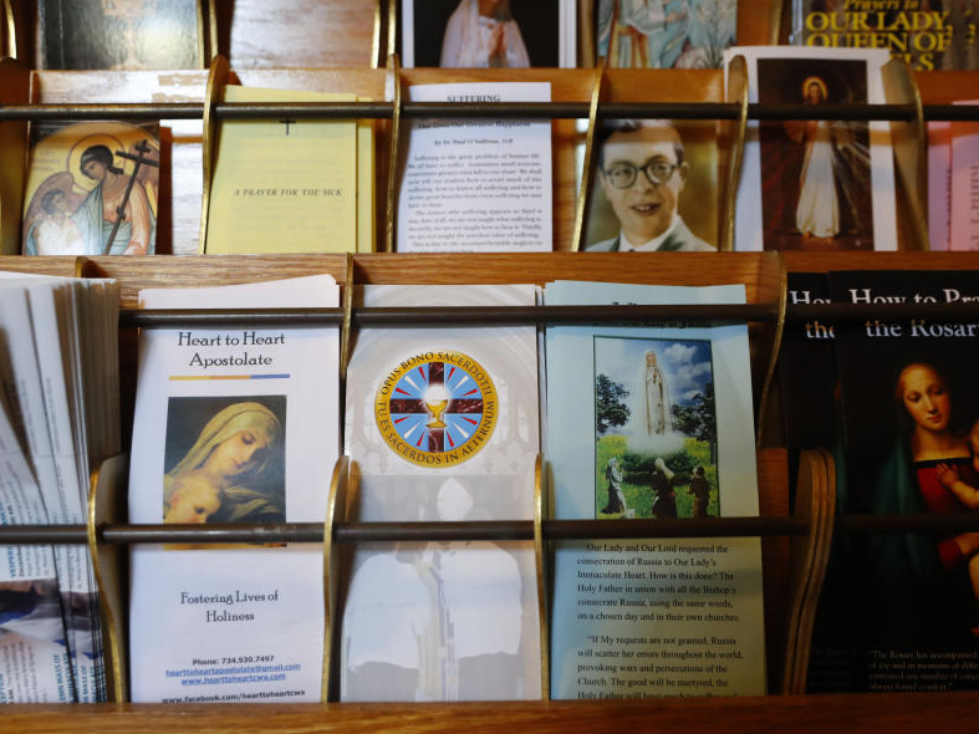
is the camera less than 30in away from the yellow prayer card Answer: Yes.
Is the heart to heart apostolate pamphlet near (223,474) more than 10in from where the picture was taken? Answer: Yes.
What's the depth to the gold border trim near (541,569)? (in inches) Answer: 16.5in.
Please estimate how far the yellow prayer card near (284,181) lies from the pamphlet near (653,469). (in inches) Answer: 10.0in.
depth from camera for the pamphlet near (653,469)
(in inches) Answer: 17.7in.
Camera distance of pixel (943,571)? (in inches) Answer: 17.5in.
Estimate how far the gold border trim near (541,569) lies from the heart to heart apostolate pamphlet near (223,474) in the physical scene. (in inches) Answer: 6.3in.
